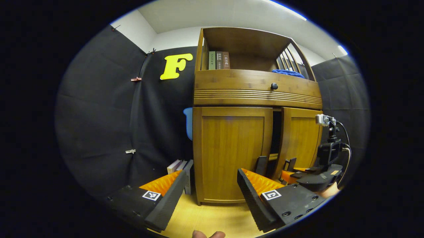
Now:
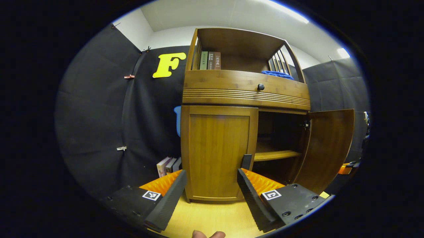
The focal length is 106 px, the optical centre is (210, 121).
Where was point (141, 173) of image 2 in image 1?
[150, 176]
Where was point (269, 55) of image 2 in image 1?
[276, 54]
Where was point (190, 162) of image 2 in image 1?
[203, 165]
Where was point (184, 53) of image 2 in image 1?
[190, 54]
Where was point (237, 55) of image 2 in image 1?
[245, 54]
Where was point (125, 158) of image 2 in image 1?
[134, 161]
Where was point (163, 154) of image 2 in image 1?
[173, 157]
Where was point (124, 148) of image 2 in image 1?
[133, 151]
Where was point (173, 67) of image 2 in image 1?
[181, 68]
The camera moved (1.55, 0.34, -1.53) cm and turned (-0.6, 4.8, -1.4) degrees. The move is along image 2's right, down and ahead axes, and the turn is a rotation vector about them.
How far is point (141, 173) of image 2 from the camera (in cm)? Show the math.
Match in image 1: (150, 176)
Lens distortion: too large to triangulate
Depth by eye ≈ 75.3 cm
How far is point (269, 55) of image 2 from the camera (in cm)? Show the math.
Match in image 1: (276, 54)
Lens distortion: too large to triangulate
Depth by eye ≈ 60.0 cm
